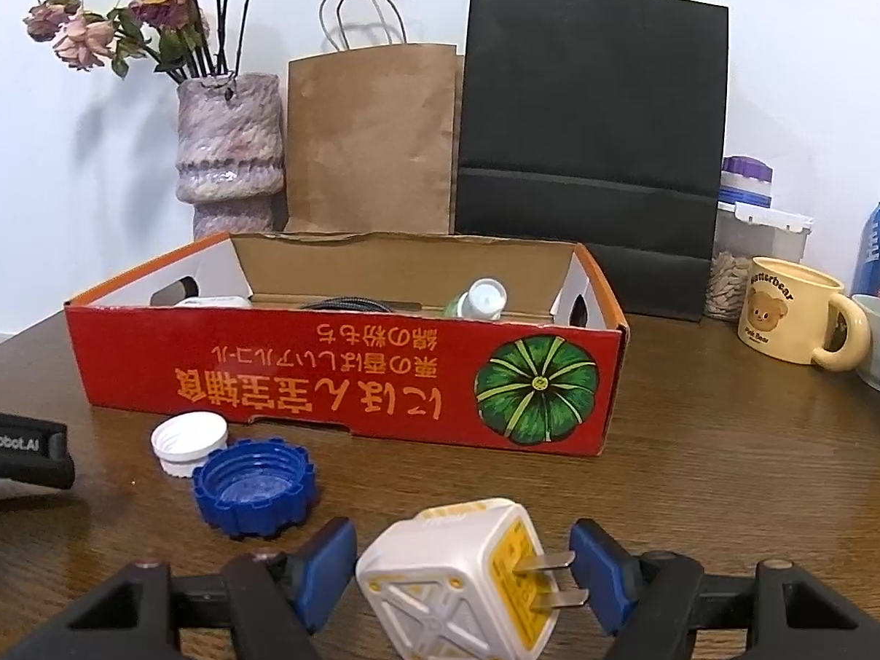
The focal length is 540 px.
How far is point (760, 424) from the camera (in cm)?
31.3
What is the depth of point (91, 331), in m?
0.264
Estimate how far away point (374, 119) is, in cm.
51.4
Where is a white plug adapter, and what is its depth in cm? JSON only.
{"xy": [463, 586], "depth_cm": 11.1}
